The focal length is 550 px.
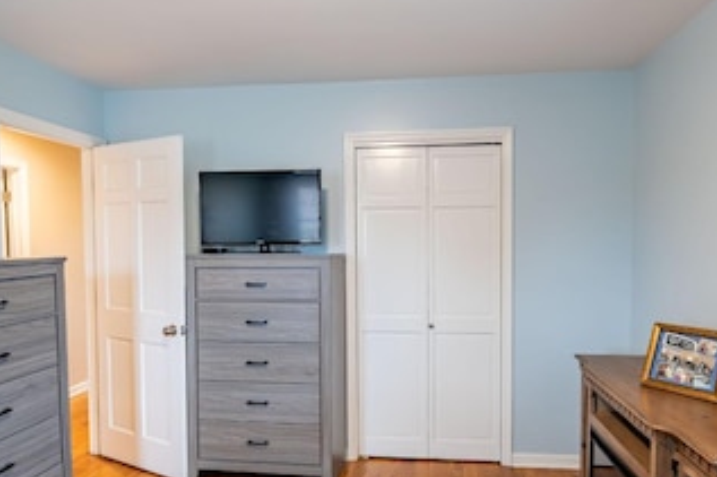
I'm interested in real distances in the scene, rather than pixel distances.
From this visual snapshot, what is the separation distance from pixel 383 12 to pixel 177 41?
3.45 feet

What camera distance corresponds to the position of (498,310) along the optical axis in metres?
3.32

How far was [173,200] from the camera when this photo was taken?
10.2 ft

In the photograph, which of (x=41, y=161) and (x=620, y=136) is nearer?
(x=620, y=136)

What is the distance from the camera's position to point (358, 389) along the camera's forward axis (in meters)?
3.44

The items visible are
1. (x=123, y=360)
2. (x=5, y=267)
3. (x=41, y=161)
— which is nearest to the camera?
(x=5, y=267)

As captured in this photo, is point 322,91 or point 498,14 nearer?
point 498,14

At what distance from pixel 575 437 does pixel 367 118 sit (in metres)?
2.31

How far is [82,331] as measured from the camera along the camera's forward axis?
492 cm

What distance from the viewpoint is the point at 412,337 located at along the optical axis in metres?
3.40

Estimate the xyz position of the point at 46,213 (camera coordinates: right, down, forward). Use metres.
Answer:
(-2.61, -0.19, 4.74)

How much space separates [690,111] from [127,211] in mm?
2991

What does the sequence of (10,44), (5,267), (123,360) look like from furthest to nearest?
(123,360), (10,44), (5,267)

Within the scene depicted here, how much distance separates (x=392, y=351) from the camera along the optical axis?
11.2ft

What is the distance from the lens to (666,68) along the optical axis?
2.74 meters

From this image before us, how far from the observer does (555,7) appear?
2.35 metres

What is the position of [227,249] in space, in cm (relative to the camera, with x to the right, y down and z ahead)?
(-80, 8, 343)

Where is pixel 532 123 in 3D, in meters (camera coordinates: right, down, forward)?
(1.04, -0.68, 3.29)

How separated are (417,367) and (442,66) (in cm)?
179

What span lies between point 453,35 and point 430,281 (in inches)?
56.1

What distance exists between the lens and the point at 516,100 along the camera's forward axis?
3297mm

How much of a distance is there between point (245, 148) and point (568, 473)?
280cm

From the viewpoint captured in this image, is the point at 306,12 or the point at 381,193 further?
the point at 381,193
